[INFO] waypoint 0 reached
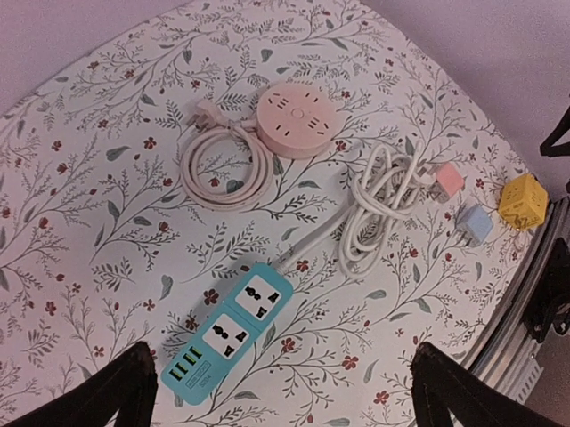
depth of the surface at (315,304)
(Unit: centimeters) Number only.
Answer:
31.7
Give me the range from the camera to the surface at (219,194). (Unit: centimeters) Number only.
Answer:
33.4
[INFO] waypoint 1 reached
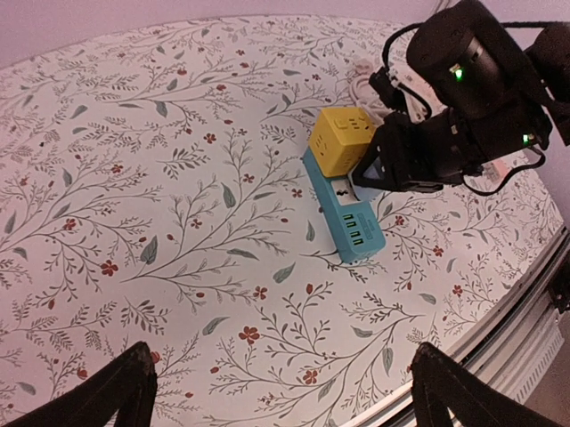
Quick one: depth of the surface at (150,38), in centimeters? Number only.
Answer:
46.6
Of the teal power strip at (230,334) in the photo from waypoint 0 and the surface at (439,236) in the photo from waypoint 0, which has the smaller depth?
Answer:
teal power strip at (230,334) in the photo from waypoint 0
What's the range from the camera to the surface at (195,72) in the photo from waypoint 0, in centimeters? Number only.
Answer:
39.1
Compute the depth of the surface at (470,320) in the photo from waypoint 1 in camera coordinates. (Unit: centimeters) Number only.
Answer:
34.6
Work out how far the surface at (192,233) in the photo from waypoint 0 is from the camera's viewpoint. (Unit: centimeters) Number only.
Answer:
32.3
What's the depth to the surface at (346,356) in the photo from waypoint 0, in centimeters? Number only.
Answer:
30.3
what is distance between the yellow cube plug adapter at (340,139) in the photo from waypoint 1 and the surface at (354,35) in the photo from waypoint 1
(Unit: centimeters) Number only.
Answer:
45.6
